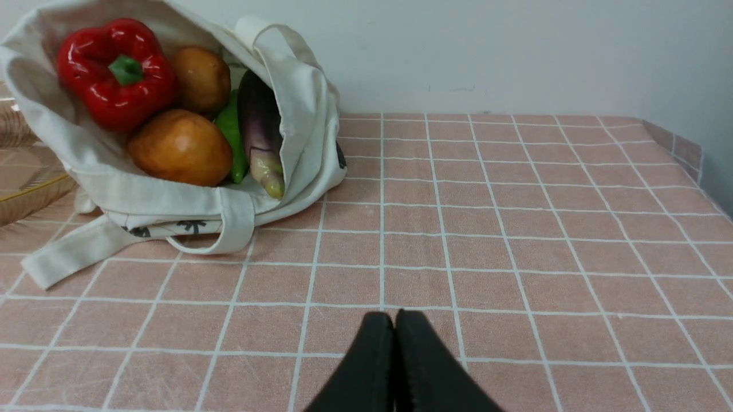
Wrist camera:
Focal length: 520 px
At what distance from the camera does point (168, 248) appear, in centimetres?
About 38 cm.
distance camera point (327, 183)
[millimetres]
About 411 mm.
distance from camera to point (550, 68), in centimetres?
About 56 cm.
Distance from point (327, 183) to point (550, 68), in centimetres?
About 30 cm.
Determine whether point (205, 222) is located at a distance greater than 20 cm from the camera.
Yes.
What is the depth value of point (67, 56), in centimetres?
About 35 cm.
